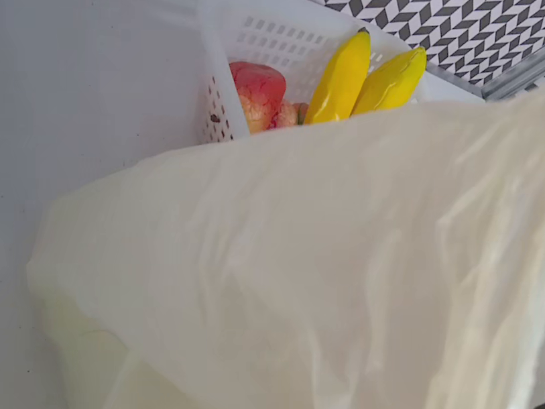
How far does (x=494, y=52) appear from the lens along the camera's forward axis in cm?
75.8

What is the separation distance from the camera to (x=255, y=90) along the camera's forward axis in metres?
0.419

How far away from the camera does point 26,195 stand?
0.363 meters

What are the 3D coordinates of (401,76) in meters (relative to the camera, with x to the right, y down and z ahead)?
(0.129, -0.112, 0.453)

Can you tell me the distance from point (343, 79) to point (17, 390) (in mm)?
343

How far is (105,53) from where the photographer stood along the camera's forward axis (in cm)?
44.2

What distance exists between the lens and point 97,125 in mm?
411

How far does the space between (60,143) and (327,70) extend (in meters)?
0.227

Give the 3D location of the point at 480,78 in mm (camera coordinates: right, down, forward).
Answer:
(378, -212, 816)

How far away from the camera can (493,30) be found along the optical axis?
71.5cm

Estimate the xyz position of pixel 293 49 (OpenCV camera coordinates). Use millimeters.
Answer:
(27, -124, 451)

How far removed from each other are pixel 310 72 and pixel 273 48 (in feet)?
0.148

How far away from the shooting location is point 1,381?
0.307 m

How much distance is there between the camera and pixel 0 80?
0.388 metres

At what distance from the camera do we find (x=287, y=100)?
0.479 m
